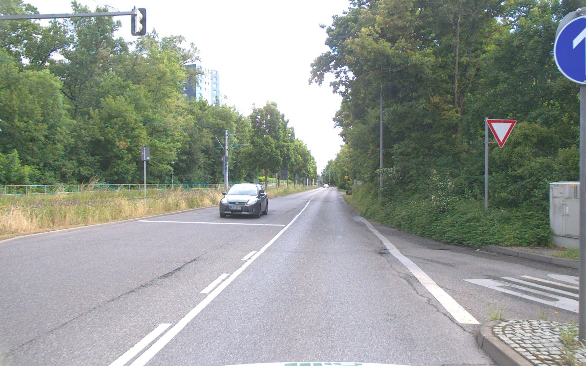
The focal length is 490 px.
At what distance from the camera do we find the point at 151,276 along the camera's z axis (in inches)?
321

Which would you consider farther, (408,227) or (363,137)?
(363,137)

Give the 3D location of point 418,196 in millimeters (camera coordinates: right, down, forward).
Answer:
(4374, 560, 17831)

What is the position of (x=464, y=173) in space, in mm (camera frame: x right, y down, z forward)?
(5646, -220, 16639)

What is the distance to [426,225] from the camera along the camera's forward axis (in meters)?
15.5

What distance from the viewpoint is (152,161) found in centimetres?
6079

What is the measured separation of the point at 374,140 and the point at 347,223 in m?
6.17

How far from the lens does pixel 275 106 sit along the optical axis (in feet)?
195

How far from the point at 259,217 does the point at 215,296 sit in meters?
15.1

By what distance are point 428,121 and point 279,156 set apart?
3906 centimetres

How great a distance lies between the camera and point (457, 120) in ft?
59.9

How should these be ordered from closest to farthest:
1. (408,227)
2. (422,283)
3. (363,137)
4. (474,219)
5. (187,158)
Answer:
1. (422,283)
2. (474,219)
3. (408,227)
4. (363,137)
5. (187,158)

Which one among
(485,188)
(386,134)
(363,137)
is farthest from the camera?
(363,137)

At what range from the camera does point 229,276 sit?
821cm

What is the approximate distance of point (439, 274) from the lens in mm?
8742

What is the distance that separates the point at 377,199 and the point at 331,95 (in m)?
6.02

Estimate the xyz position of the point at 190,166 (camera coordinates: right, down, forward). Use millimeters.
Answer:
(-15876, -1872, 73137)

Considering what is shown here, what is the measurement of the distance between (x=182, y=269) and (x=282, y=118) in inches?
2460

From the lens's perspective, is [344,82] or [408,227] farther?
[344,82]

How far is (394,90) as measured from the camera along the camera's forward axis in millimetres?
23483

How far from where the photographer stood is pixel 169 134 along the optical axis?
60197 mm

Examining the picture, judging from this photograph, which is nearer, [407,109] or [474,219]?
[474,219]

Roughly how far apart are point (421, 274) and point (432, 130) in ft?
41.2
